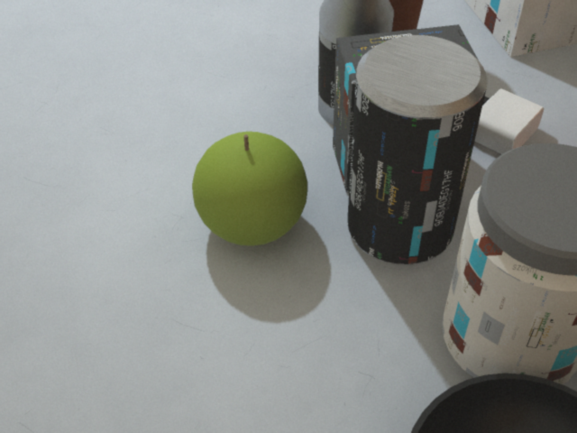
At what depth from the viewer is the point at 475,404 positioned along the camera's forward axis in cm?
36.3

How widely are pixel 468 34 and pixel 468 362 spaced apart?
0.316 metres

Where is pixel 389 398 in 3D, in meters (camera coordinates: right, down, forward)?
(0.053, 0.095, 0.389)

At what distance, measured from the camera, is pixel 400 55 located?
384 millimetres

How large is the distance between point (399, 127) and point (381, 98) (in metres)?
0.017

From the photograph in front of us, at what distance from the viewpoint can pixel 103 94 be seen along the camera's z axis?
1.842 ft

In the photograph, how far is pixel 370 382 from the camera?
395mm

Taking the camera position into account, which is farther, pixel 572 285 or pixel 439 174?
pixel 439 174

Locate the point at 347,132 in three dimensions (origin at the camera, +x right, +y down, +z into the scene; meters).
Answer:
(0.036, -0.051, 0.454)

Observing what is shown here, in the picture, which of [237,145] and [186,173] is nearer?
[237,145]

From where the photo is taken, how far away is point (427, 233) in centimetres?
42.3

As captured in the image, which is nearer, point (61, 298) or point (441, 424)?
point (441, 424)

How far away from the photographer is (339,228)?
0.468m

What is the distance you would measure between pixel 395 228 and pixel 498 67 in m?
0.221

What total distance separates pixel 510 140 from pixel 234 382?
244 mm

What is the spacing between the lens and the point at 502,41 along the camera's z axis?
1.930 feet

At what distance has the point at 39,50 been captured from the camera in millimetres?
600

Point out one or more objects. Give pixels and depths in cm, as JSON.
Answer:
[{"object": "can", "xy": [412, 145], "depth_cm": 37.2}]
